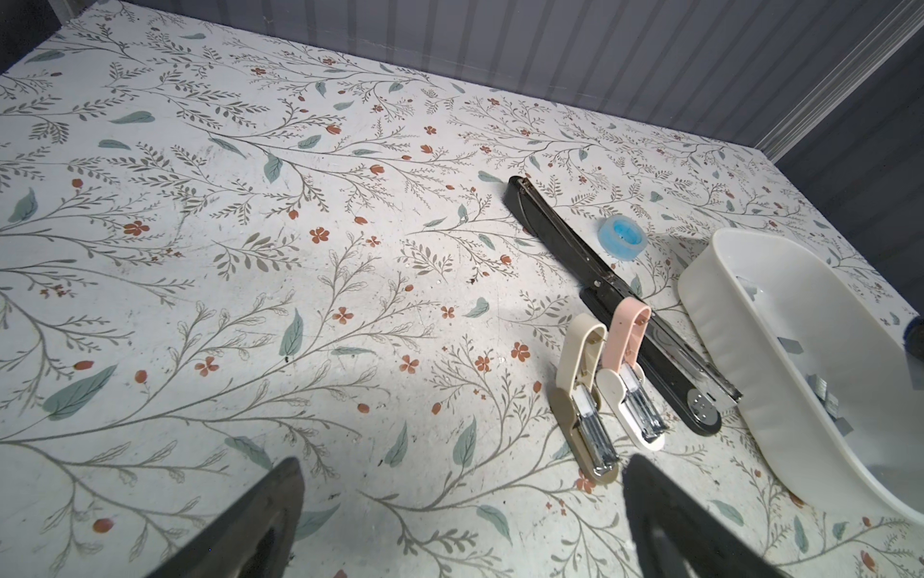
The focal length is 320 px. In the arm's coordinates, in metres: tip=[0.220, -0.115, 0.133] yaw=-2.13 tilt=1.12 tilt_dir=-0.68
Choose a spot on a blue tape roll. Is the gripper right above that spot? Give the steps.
Blue tape roll: at (623, 239)
Going straight down, the gripper lands at: (410, 514)
Gap right in the image ~ 0.215 m
Gap up in the image ~ 0.239 m
Image right, in the arm's axes = (cos(yaw), sin(yaw)) = (cos(-2.13), sin(-2.13)) = (-0.531, -0.848)
Image up, in the arm's axes = (-sin(yaw), cos(yaw)) = (0.848, -0.531)
Move = gap right * image right + gap up * image up = 0.215 * (-0.531, -0.848) + 0.239 * (0.848, -0.531) = (0.089, -0.309) m
New position = tip + move = (0.220, -0.115) + (0.089, -0.309) = (0.309, -0.424) m
Distance to move = sqrt(0.089**2 + (-0.309)**2) = 0.322 m
Lined up (within 0.02 m)? 0.322 >= 0.02, so no
